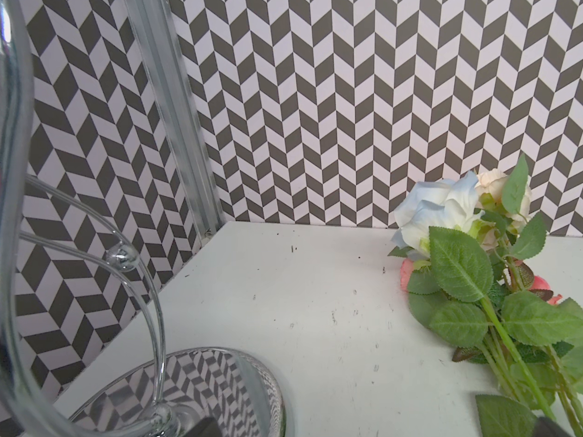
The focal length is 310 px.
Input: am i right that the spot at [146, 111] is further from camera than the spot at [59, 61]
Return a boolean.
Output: true
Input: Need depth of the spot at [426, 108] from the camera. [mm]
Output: ~398 millimetres
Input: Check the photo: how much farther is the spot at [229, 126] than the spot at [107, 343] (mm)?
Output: ~115 millimetres
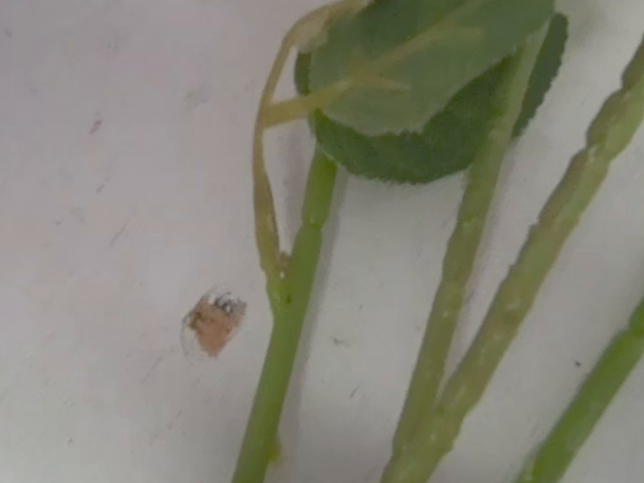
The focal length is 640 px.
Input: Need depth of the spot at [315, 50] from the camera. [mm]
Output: ~108 millimetres
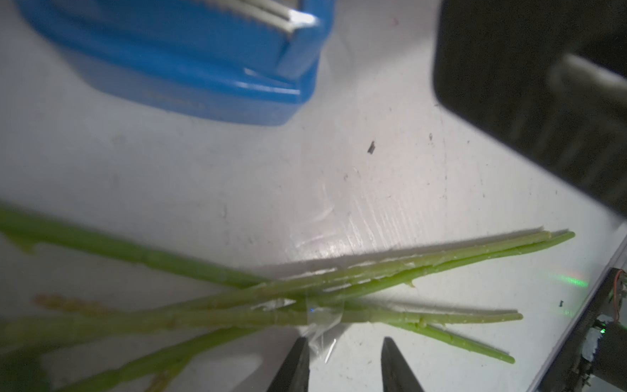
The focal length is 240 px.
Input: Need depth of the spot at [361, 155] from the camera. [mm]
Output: ~95 millimetres
